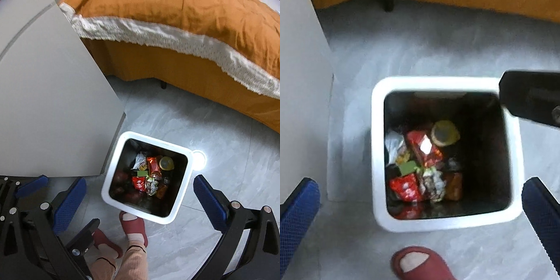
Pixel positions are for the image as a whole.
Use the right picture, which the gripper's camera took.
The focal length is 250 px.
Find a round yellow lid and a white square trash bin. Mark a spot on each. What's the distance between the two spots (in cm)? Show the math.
Round yellow lid: pixel (445, 133), depth ≈ 53.6 cm
White square trash bin: pixel (378, 159), depth ≈ 31.5 cm
Difference in the image plane ≈ 11.1 cm
Depth difference = 53.6 - 31.5 = 22.1 cm
Straight-line distance = √(difference in the image plane² + depth difference²) = √(11.1² + 22.1²) = 24.7 cm
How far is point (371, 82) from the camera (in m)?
0.65
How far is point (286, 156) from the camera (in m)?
0.29
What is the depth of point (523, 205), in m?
0.10
